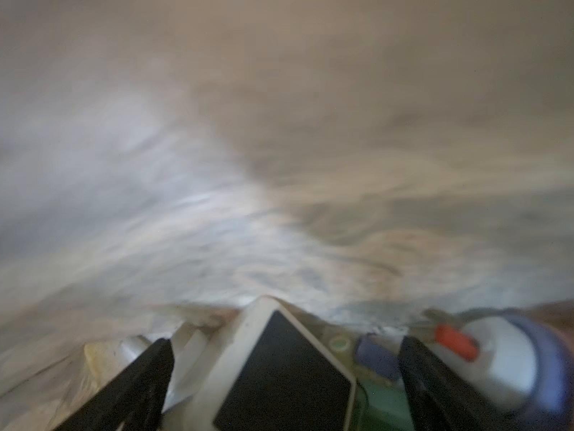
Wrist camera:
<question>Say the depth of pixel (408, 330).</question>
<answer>~117 mm</answer>
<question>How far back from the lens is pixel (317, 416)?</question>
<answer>~97 mm</answer>
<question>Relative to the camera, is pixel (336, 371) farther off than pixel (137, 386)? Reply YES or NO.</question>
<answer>YES</answer>
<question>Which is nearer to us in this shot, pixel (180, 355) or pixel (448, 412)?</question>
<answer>Pixel (448, 412)</answer>
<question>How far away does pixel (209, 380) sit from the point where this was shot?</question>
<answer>~85 mm</answer>
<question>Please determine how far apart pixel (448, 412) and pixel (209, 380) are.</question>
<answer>~76 mm</answer>
